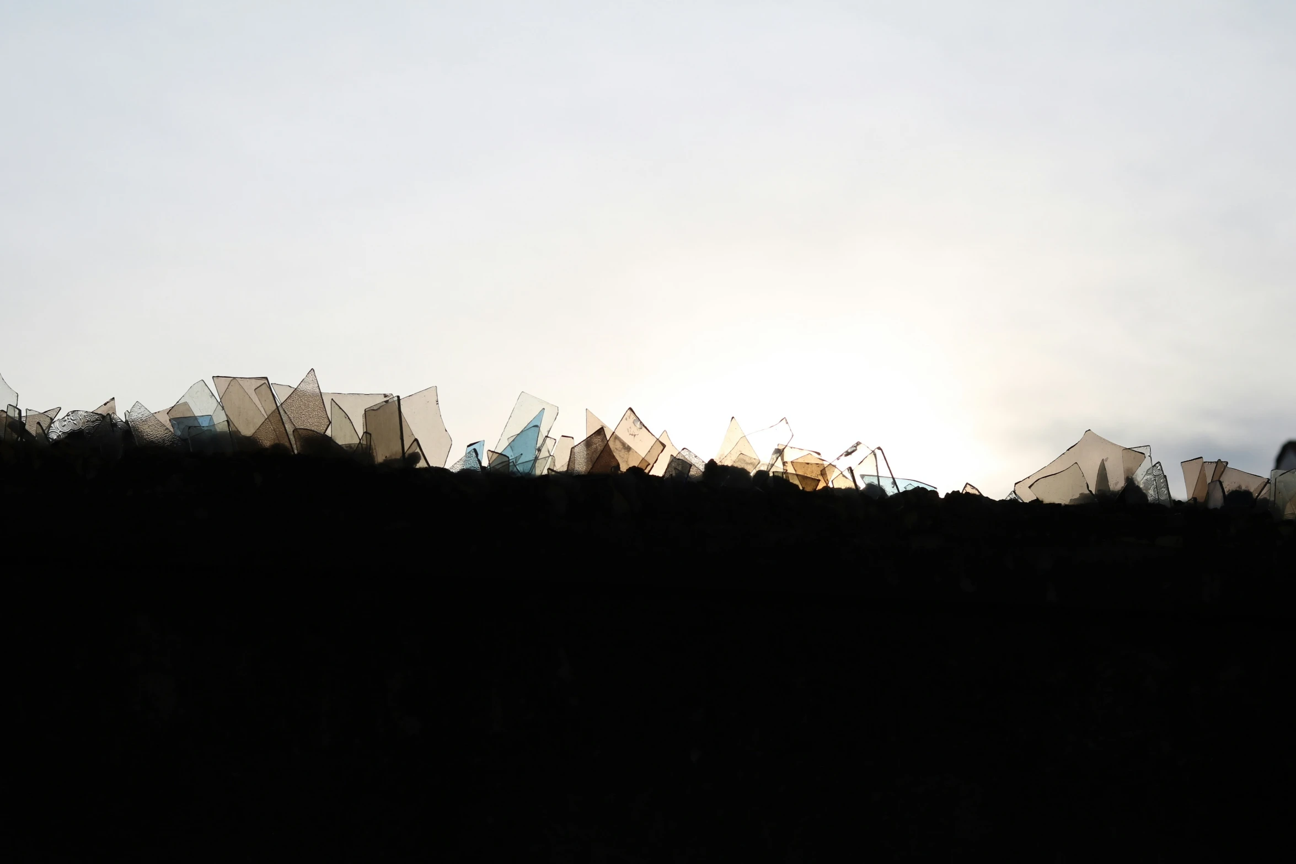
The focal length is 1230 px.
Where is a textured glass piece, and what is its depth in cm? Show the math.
Position in the image: (1089, 464)
Opposite edges: (1012, 487), (1143, 454)
Size in the image = √((1143 - 1012)² + (487 - 454)²) = 135 px
True size ≈ 20.3 cm
Depth = focal length · true size / size in the image = 1230 · 20.3 / 135 = 185.0 cm
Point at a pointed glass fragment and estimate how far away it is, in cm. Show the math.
Position in the image: (428, 425)
Opposite edges: (416, 393), (442, 465)
Size in the image = √((442 - 416)² + (465 - 393)²) = 77 px
True size ≈ 10.8 cm
Depth = focal length · true size / size in the image = 1230 · 10.8 / 77 = 172.5 cm
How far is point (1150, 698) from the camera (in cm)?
164.0
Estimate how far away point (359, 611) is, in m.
1.54
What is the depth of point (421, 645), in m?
1.54
